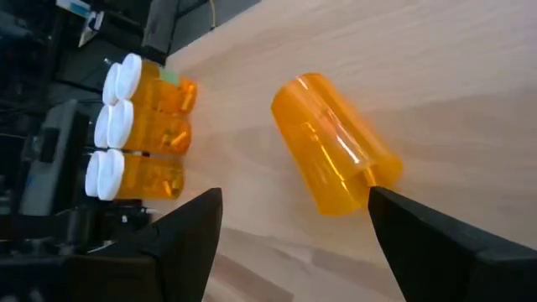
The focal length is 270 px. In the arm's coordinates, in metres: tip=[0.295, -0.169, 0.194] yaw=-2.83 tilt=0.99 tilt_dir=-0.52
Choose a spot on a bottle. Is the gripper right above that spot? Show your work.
Bottle: at (336, 167)
Where the gripper would land: (335, 202)
Error right in the picture ~ 0.005 m
Error up in the picture ~ 0.015 m
Picture right, in the arm's axes = (cos(yaw), sin(yaw)) = (cos(-2.83), sin(-2.83)) = (-0.952, -0.307)
Picture up, in the arm's axes = (-sin(yaw), cos(yaw)) = (0.307, -0.952)
Move = error right * picture right + error up * picture up = 0.005 * (-0.952, -0.307) + 0.015 * (0.307, -0.952) = (0.000, -0.016) m
Goal = tip + move = (0.295, -0.169) + (0.000, -0.016) = (0.295, -0.185) m
Distance to move = sqrt(0.000**2 + (-0.016)**2) = 0.016 m
Lined up (within 0.02 m)? 0.016 < 0.02, so yes
